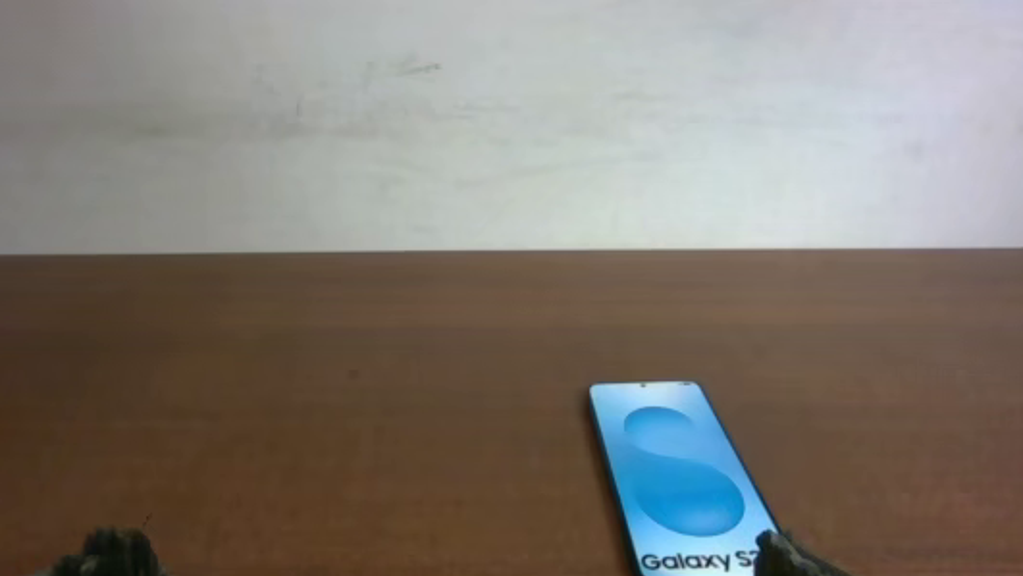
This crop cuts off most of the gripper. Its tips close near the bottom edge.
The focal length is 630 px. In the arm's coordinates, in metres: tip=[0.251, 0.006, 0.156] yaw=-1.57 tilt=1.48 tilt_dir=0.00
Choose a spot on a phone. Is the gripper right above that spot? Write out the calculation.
Phone: pixel (694, 513)
Where the gripper would land: below the image
Gap right in the image ≈ 0.111 m
Gap up in the image ≈ 0.165 m
Image right, in the arm's axes = (cos(yaw), sin(yaw)) = (cos(-1.57), sin(-1.57)) = (0.001, -1.000)
Image up, in the arm's axes = (-sin(yaw), cos(yaw)) = (1.000, 0.001)
Move = gap right × image right + gap up × image up = 0.111 × (0.001, -1.000) + 0.165 × (1.000, 0.001) = (0.165, -0.111) m
Goal = tip + move = (0.251, 0.006) + (0.165, -0.111) = (0.416, -0.105) m
Length of the move = √(0.165² + (-0.111)²) = 0.199 m
Lined up (within 0.02 m)? 0.199 ≥ 0.02, so no
